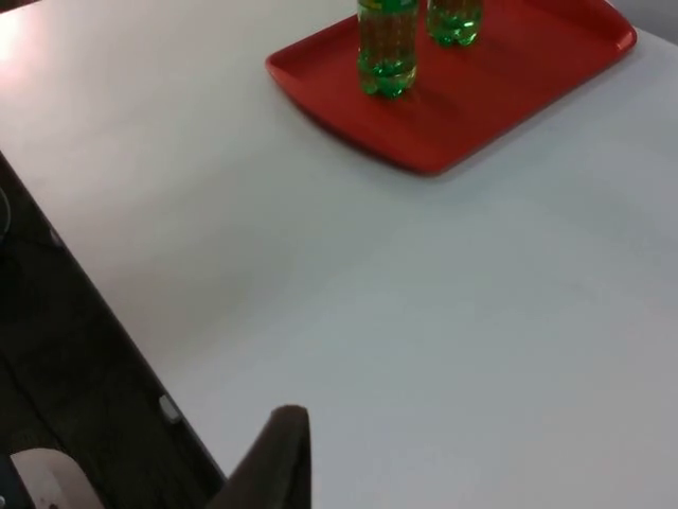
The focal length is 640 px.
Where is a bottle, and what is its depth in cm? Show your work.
Pixel: (387, 57)
Edge pixels: (359, 48), (414, 48)
Size in the image = 414 − 359 = 55 px
True size ≈ 5.5 cm
Distance from the camera = focal length × true size ÷ size in the image = 640 × 5.5 ÷ 55 = 64.0 cm
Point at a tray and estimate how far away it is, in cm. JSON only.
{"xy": [537, 48], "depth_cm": 72.8}
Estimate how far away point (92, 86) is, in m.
0.712
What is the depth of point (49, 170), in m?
0.619
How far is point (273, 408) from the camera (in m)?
0.443
